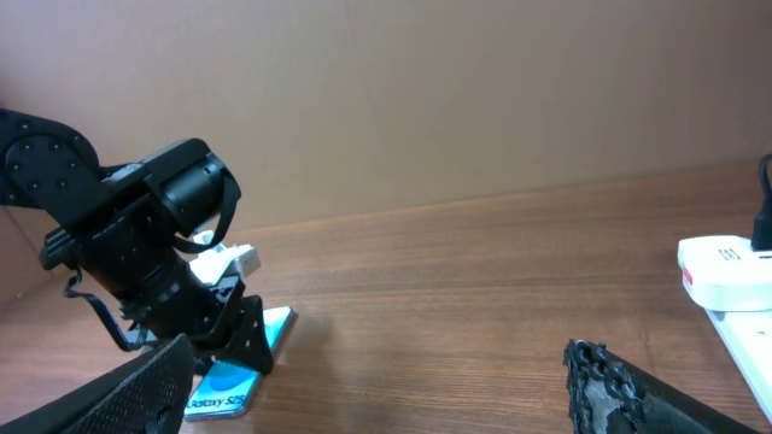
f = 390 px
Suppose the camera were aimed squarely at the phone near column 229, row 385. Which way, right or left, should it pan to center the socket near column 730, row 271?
right
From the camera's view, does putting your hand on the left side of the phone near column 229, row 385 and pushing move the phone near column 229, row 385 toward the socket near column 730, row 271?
yes
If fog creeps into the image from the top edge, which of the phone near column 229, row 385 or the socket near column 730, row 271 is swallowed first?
the socket
